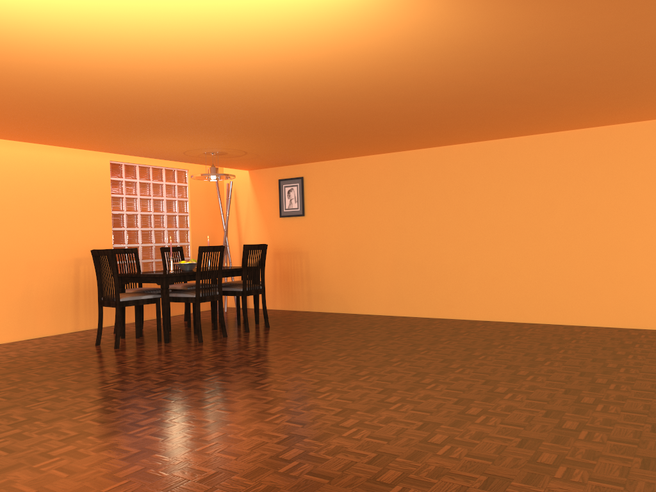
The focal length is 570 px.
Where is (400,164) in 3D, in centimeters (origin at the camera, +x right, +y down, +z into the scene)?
(76, -84, 590)

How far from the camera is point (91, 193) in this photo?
18.8 feet

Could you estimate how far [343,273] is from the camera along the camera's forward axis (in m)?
6.32

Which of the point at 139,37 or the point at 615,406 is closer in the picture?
the point at 139,37

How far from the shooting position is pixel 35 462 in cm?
216

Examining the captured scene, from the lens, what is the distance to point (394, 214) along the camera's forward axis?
19.5 feet

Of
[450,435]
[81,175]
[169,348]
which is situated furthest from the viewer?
[81,175]

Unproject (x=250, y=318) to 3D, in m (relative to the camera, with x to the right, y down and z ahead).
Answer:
(-0.84, 0.78, 6.12)

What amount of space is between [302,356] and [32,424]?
182cm

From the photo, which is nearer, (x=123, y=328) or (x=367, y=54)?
(x=367, y=54)

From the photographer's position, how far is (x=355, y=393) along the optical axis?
9.88 feet

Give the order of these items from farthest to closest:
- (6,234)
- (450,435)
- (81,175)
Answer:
(81,175) → (6,234) → (450,435)

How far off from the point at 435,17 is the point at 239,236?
16.9ft

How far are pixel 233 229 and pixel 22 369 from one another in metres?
3.64

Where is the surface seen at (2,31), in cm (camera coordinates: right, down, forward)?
(-134, -88, 234)

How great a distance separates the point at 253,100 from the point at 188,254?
3.57 meters

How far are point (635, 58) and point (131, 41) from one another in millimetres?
2518

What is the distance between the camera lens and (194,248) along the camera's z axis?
22.5 ft

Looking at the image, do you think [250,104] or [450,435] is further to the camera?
[250,104]

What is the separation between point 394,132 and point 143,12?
2.92 metres

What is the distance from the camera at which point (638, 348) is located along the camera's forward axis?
3.92 metres

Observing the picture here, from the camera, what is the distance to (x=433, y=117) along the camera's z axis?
4.27 m

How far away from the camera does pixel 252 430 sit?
2464 millimetres
